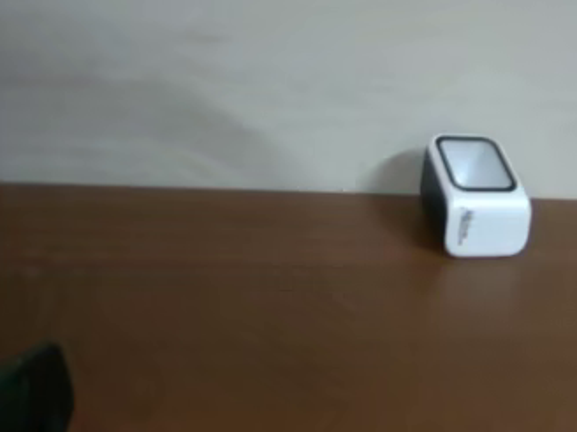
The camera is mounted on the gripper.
The width across the boxy white scanner works out to 4.4in.
Along the camera's viewing axis, the boxy white scanner is 21.8in out.
